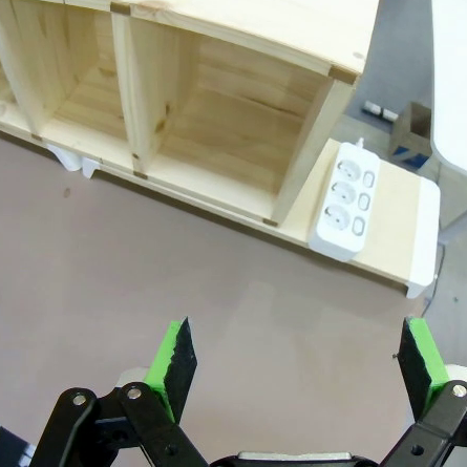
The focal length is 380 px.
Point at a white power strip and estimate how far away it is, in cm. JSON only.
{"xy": [343, 217], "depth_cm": 50.3}
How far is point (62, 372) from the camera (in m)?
0.408
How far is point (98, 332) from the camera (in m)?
0.446
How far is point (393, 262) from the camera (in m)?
0.543
